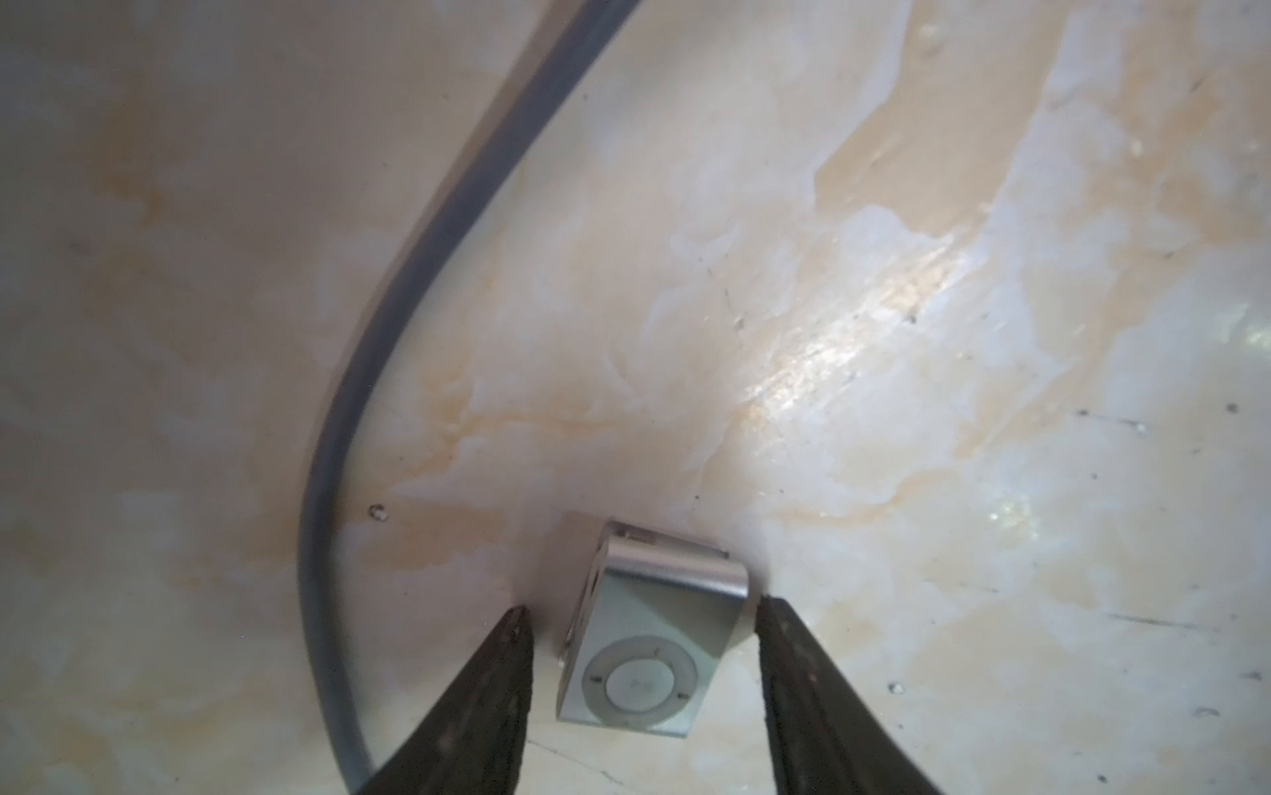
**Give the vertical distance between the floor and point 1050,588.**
0.0cm

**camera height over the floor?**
7.6cm

